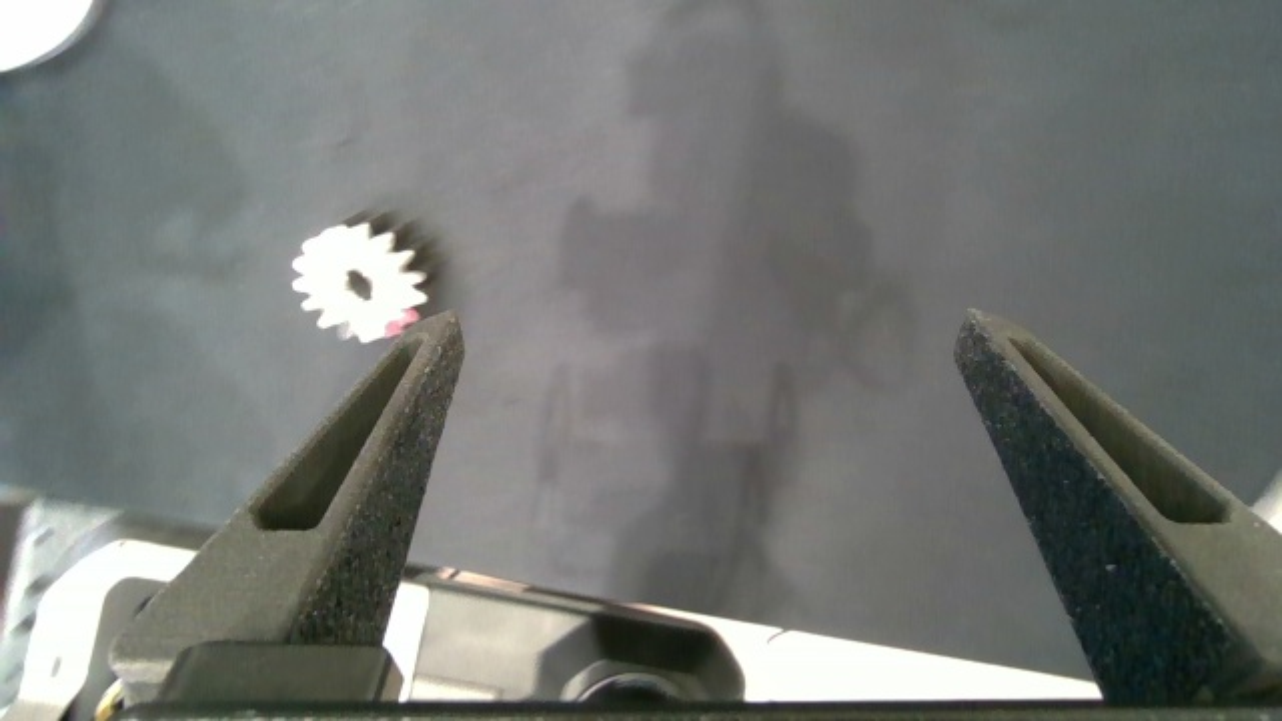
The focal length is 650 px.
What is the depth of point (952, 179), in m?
0.261
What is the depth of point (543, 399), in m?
0.319
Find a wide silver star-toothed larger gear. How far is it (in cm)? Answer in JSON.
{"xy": [357, 281], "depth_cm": 27.1}
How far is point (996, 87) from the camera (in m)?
0.245
